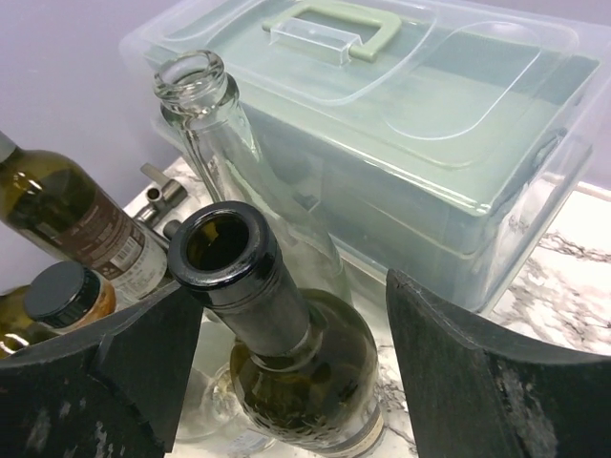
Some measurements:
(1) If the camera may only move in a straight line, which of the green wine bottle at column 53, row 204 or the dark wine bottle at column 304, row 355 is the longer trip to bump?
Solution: the green wine bottle
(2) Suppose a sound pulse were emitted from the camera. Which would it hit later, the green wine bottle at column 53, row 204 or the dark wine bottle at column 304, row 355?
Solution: the green wine bottle
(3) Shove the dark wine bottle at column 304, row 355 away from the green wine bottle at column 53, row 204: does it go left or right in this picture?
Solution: right
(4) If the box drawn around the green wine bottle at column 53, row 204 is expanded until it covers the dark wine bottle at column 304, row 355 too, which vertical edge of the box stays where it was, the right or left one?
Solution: left
